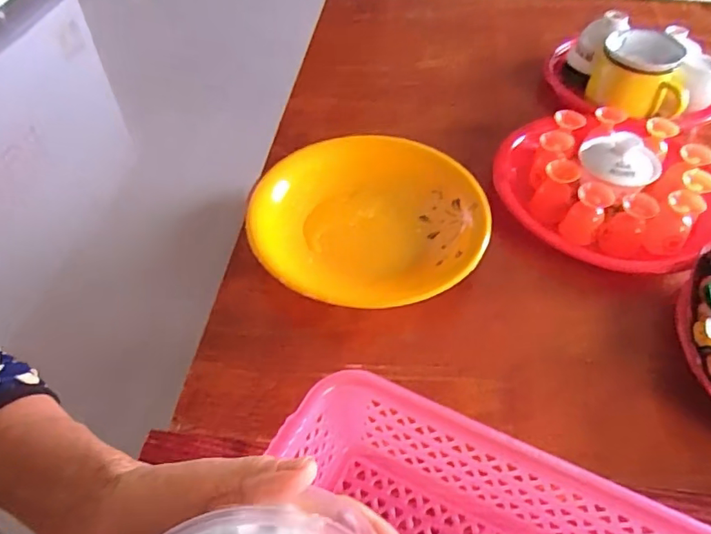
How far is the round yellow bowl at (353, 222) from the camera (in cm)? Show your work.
Edges: (245, 222), (492, 222)
Physical span: about 26.3 cm
Span in the image = 492 - 245 = 247 px
Focal length: about 520 px
Distance from the camera = focal length * physical span / span in the image = 520 * 26.3 / 247 = 55.4 cm
